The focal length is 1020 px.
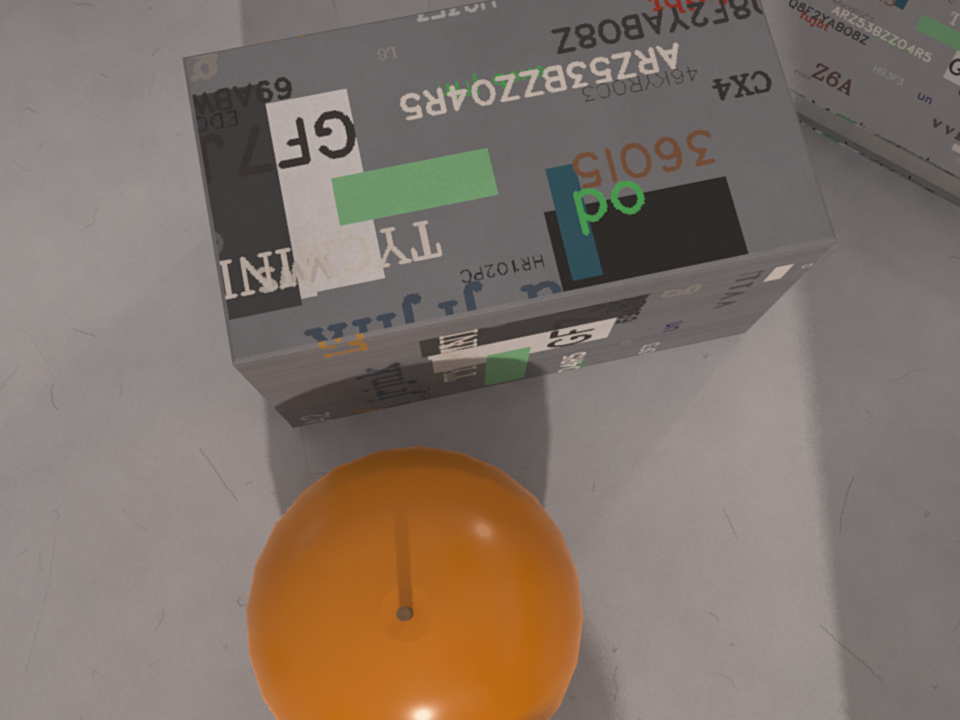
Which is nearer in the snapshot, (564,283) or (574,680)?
(564,283)

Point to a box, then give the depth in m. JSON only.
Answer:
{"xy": [498, 194], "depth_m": 0.200}

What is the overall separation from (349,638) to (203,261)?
0.12 meters

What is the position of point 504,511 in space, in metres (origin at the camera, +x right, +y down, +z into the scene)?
(0.005, 0.030, 0.200)

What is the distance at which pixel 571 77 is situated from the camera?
206mm

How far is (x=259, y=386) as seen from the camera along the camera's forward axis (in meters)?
0.21

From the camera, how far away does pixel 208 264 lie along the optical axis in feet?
0.88

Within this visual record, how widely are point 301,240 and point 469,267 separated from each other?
0.03 meters

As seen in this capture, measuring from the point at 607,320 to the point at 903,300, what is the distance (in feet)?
0.32

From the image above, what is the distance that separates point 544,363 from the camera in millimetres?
249

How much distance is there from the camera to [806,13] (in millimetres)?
275

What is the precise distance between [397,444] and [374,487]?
59mm

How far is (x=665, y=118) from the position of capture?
20.4cm

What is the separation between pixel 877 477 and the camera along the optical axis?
258mm

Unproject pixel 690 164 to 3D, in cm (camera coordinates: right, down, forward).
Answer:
(4.2, -3.9, 20.2)

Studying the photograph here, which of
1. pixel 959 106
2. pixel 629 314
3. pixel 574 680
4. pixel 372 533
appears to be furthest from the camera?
pixel 959 106

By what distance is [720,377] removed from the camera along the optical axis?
0.865 ft

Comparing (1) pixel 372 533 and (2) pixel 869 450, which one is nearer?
(1) pixel 372 533
